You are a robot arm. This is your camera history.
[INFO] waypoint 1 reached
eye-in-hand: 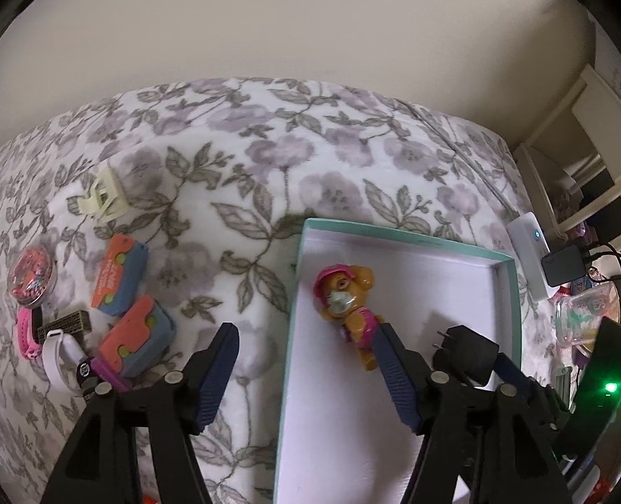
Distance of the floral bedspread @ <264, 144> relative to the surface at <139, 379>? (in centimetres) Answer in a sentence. My estimate is 25.8cm.
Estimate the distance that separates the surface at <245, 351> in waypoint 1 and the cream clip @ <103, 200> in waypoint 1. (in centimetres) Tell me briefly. Around 20.4cm.
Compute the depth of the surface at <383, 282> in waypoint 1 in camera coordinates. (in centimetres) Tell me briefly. Estimated at 21.0cm.
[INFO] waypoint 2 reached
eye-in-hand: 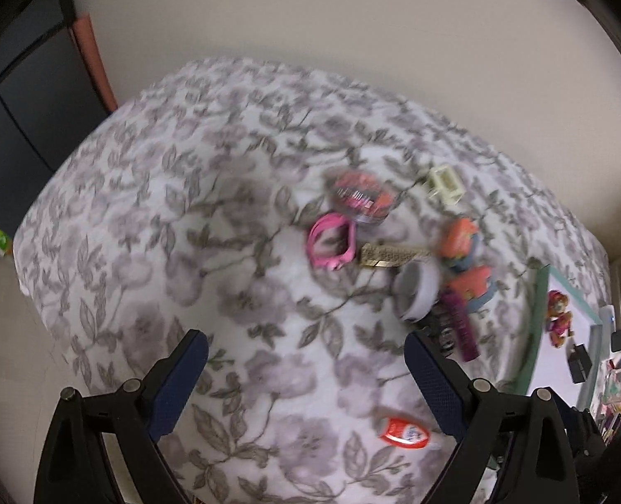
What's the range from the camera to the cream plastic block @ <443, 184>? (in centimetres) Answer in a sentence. I'd say 30.0cm.
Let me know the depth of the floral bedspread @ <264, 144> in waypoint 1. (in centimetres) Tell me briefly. Somewhere near 25.1cm.
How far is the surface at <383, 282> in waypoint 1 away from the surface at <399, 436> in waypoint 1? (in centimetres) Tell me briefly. Estimated: 13.9cm.
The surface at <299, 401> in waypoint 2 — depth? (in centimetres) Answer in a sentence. It's 19.9cm away.
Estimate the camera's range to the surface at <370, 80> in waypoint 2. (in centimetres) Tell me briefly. About 44.3cm from the camera.
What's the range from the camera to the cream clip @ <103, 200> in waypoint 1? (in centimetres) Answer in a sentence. It's about 18.8cm away.
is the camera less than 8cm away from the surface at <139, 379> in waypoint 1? No.
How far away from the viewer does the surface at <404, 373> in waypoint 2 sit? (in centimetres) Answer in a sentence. That's 21.4cm.
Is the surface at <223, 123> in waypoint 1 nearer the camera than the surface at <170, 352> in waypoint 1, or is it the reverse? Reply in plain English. The surface at <170, 352> in waypoint 1, by the look of it.
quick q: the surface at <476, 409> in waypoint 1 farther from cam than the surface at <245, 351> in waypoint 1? No.
